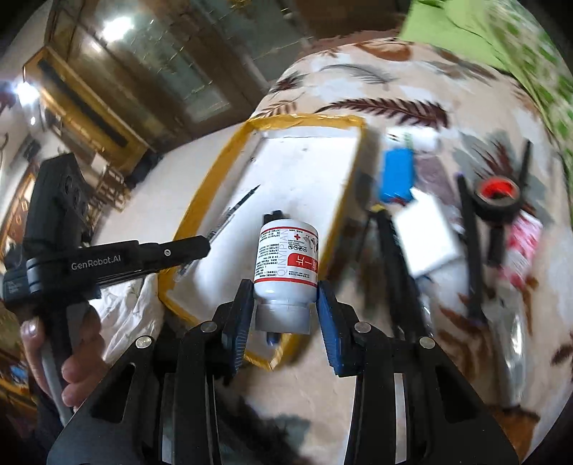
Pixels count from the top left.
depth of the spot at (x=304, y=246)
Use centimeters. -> Approximately 12 centimetres
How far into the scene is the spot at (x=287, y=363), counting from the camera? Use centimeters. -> Approximately 18 centimetres
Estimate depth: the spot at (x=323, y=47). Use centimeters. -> Approximately 51 centimetres
